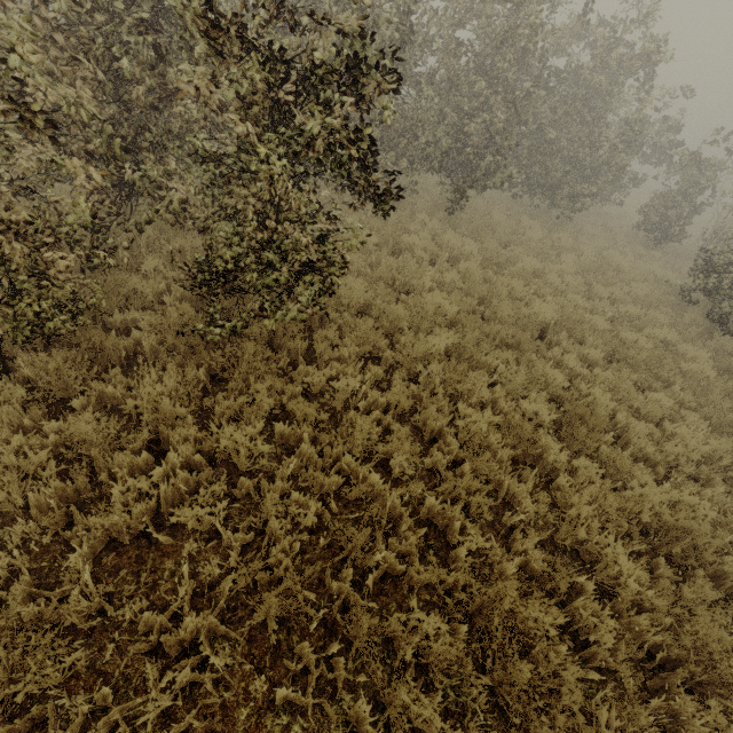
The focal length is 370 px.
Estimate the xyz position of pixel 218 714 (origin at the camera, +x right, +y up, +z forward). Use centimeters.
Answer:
(-106, -248, 261)

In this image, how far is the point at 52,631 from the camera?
2.49 m

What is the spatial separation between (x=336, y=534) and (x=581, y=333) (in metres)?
6.91

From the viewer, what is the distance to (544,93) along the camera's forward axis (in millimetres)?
10297

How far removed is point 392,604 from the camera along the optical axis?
342 cm

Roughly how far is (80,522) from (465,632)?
3536 millimetres

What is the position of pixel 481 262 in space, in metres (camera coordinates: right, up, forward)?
(3.08, 2.78, 9.81)

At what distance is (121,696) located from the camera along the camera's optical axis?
2555mm

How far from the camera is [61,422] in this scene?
11.9 ft

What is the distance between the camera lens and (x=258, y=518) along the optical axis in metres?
3.43

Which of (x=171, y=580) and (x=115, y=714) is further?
(x=171, y=580)

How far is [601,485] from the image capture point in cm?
500

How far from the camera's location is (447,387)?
5.38 m

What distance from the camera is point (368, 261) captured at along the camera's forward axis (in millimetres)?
7895

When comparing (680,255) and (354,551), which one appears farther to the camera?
(680,255)

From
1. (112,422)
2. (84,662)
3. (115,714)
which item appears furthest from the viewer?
(112,422)

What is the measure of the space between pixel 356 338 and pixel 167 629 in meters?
4.22

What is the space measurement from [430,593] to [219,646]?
191 centimetres

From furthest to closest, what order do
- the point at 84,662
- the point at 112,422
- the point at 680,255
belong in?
1. the point at 680,255
2. the point at 112,422
3. the point at 84,662

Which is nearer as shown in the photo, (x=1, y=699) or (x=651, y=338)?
(x=1, y=699)

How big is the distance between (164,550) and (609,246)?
16.6 meters

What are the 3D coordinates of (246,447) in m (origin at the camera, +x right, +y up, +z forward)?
(-1.28, -0.86, 3.92)

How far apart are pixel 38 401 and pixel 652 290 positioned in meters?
14.6
